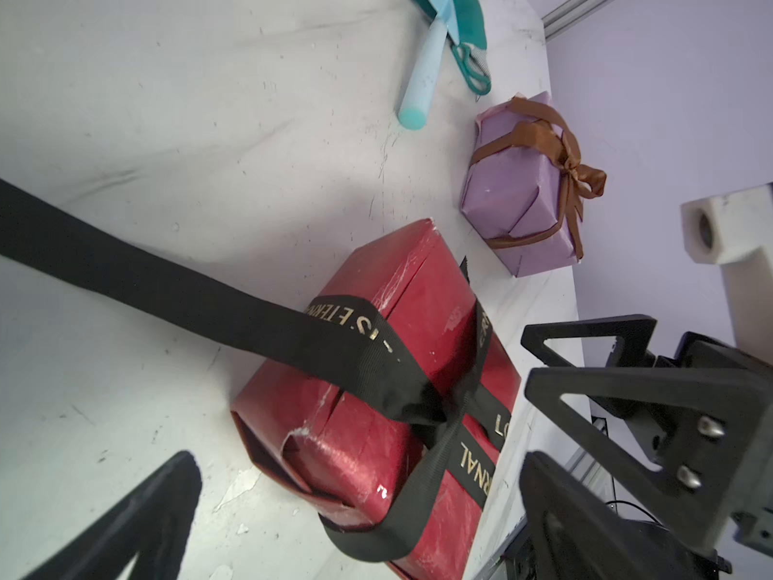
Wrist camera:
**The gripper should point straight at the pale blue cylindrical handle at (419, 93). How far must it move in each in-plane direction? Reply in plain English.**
4.7 cm to the right and 10.0 cm up.

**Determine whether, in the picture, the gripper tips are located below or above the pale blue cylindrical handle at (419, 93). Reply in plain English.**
The gripper tips appear below the pale blue cylindrical handle at (419, 93) in the picture.

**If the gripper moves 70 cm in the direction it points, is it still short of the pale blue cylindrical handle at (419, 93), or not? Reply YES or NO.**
NO

